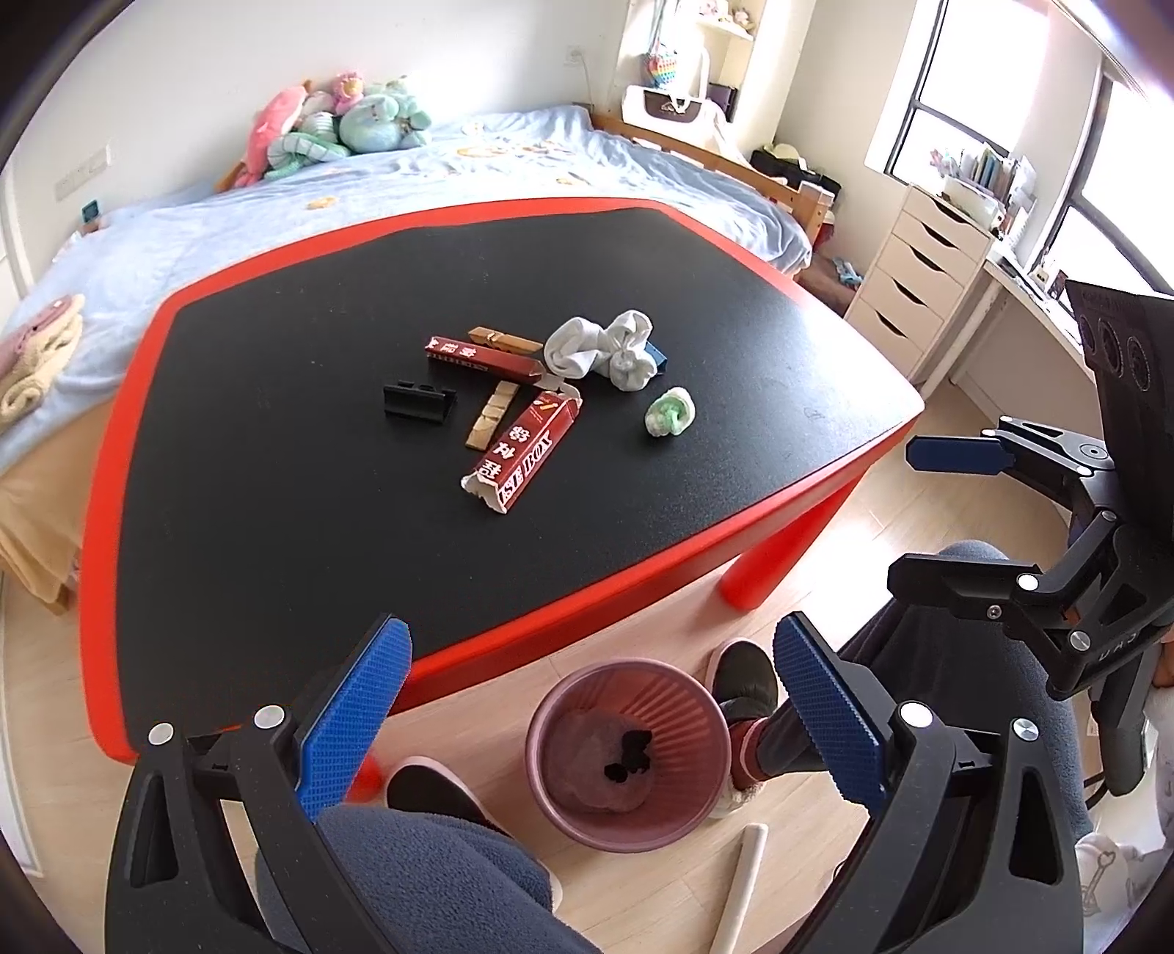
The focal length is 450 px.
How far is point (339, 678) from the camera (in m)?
0.078
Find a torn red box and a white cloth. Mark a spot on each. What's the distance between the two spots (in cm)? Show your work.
Torn red box: at (499, 478), depth ≈ 21.7 cm
White cloth: at (580, 346), depth ≈ 26.7 cm
Offset in the image plane ≈ 9.2 cm
Depth offset = 26.7 − 21.7 = 5.0 cm
Distance = √(offset in the image plane² + depth offset²) = √(9.2² + 5.0²) = 10.5 cm
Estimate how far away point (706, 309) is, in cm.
38.3
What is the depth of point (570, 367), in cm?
26.7
